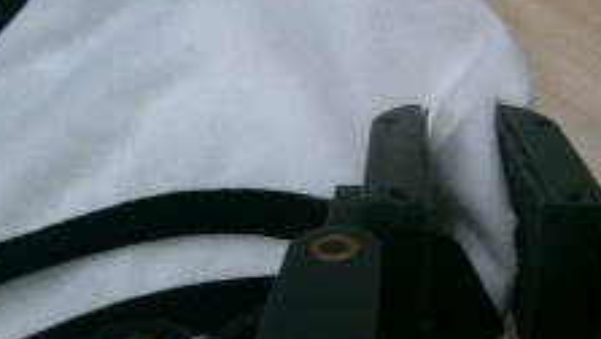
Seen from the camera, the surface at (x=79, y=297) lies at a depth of 10 cm.
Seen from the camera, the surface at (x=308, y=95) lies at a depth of 11 cm.
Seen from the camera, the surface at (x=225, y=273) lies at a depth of 10 cm.
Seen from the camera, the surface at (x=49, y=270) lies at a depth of 11 cm.
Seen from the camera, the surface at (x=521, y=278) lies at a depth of 8 cm.
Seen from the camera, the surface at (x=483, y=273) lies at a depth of 8 cm.
